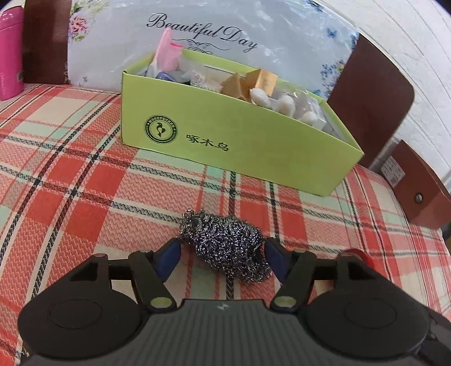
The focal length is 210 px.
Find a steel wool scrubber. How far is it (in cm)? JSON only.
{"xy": [225, 248], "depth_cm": 14.6}
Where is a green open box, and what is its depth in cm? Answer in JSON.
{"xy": [225, 135], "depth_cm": 20.7}
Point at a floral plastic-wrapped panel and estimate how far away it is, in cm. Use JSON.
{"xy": [254, 34], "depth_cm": 25.0}
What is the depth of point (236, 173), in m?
0.248
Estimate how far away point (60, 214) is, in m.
0.145
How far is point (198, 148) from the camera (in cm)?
22.2
